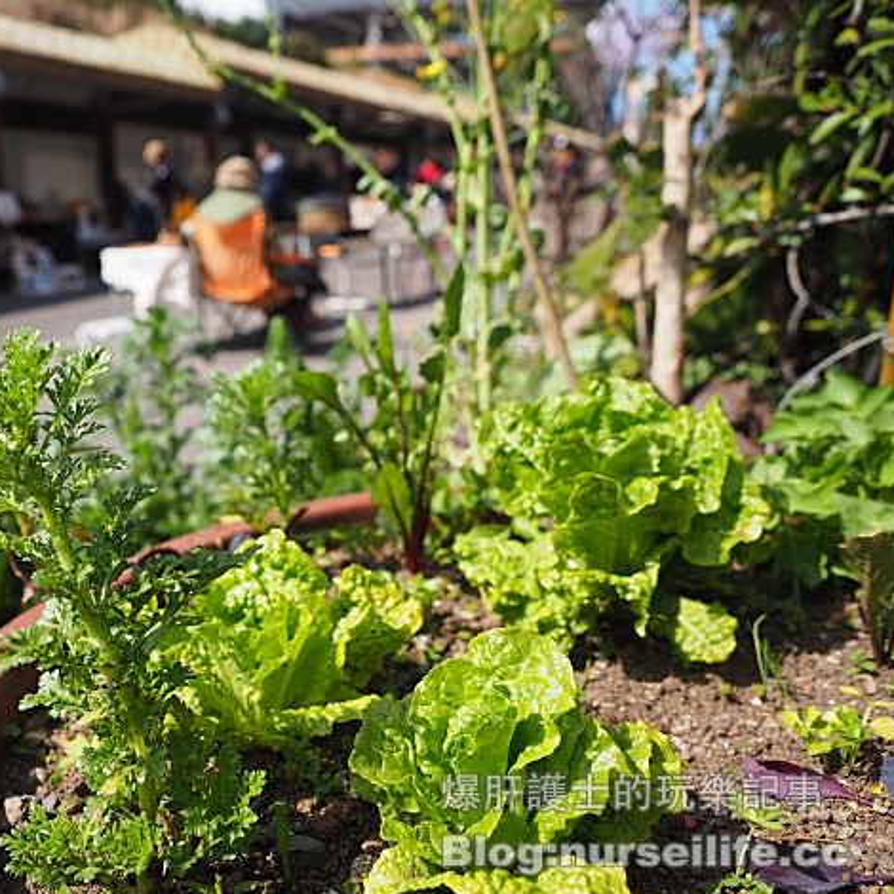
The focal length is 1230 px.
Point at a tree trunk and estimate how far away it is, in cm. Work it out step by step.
Location: (674, 252)
Opposite edges: (670, 400), (678, 99)
Size in the image = sqrt((678 - 670)^2 + (400 - 99)^2) = 301 px
Actual size: about 28.6 cm
Distance from the camera = focal length * actual size / size in the image = 1230 * 28.6 / 301 = 116.9 cm
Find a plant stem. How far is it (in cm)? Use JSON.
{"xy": [120, 693], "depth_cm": 68.9}
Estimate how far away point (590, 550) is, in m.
0.873
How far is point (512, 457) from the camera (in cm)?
89.6
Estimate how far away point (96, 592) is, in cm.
68.1
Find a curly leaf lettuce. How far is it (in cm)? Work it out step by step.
Location: (611, 514)
Opposite edges: (466, 533), (767, 518)
Size in the image = sqrt((767 - 466)^2 + (533 - 518)^2) = 301 px
Actual size: about 21.4 cm
Distance from the camera = focal length * actual size / size in the image = 1230 * 21.4 / 301 = 87.4 cm
